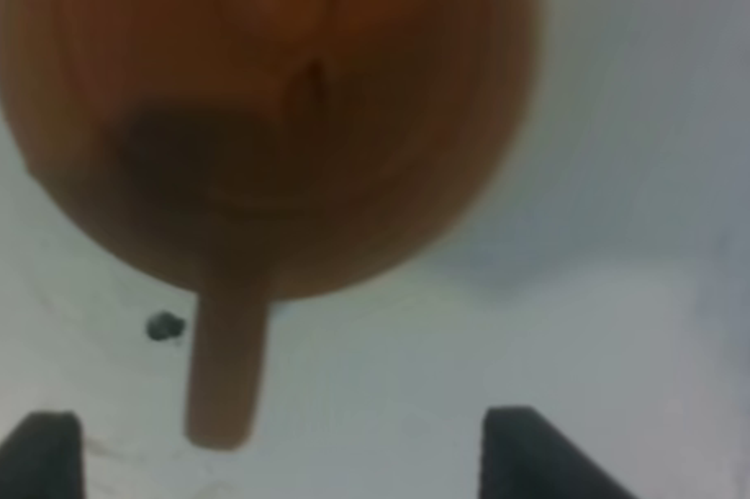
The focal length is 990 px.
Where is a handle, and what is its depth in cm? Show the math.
Location: (223, 370)
Edges: (190, 360), (263, 368)
Size in pixels = √((263 - 190)² + (368 - 360)²) = 73 px
True size ≈ 1.5 cm
Depth = focal length · true size / size in pixels = 990 · 1.5 / 73 = 20.3 cm
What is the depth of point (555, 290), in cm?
21.0
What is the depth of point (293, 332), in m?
0.209
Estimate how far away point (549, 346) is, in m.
0.211
